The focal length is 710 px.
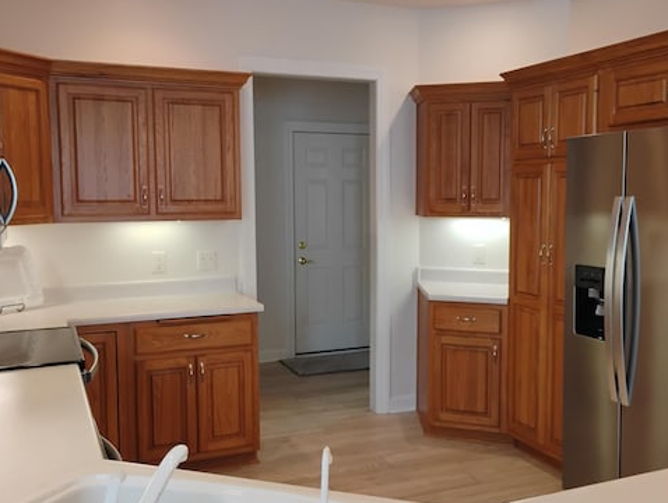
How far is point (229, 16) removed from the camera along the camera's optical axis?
14.0 feet

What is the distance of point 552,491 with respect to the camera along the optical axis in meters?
3.48

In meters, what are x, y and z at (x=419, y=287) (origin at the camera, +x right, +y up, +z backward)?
(0.56, -0.23, -4.62)

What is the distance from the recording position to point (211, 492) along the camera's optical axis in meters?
1.33

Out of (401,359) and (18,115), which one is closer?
(18,115)

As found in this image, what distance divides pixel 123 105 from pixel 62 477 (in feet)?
9.05

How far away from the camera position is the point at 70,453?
1649 mm

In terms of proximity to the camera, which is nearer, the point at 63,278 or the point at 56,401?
the point at 56,401

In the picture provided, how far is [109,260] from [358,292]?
287 cm

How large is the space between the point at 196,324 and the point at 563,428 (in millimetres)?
1933

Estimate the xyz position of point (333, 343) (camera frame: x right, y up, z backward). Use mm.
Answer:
(-3, -835, -6494)

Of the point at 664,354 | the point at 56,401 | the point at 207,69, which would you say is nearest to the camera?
the point at 56,401

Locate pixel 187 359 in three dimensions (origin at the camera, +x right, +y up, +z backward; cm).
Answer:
(-76, -56, -375)

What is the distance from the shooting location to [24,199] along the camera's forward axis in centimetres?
353

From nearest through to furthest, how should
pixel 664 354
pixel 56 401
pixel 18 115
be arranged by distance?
1. pixel 56 401
2. pixel 664 354
3. pixel 18 115

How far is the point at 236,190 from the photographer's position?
4102 mm

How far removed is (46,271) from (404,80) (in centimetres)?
248

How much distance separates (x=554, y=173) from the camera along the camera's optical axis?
3.67 m

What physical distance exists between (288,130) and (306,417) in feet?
8.37

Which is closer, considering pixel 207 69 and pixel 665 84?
pixel 665 84

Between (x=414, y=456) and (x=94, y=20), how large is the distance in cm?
302

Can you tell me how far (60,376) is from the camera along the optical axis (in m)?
2.44

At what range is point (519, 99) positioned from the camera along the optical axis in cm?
394
